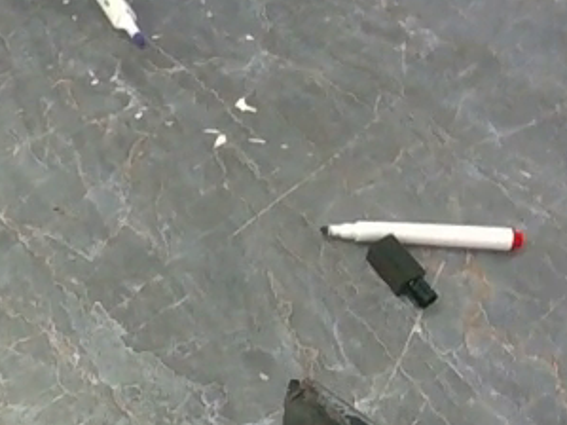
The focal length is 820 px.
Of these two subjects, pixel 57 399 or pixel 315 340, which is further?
pixel 315 340

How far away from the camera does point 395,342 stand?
0.350 meters

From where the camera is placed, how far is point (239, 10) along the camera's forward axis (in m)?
0.451

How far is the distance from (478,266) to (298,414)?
0.826ft

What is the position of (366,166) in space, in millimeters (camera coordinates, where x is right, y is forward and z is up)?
(37, 401, 21)

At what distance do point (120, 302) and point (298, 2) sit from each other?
0.665 feet

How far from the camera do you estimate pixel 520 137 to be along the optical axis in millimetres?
422

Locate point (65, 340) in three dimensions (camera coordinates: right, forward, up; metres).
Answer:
(-0.091, 0.330, -0.053)

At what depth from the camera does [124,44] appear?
0.428 metres

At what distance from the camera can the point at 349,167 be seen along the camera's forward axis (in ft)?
1.311

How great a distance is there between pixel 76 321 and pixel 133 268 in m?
0.035

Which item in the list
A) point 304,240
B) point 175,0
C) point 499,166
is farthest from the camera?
point 175,0

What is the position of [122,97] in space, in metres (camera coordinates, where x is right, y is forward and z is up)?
(-0.081, 0.408, 0.057)

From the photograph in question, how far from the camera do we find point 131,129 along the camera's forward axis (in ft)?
1.304

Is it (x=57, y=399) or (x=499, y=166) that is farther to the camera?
(x=499, y=166)

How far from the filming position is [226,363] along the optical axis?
334mm

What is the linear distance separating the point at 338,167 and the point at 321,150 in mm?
12

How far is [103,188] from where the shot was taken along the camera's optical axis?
14.77 inches

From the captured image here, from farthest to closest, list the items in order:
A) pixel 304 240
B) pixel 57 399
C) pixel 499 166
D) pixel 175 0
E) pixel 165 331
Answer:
pixel 175 0
pixel 499 166
pixel 304 240
pixel 165 331
pixel 57 399

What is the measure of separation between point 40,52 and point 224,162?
117mm

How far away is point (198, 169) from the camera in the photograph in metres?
0.388

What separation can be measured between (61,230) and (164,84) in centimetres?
9.8
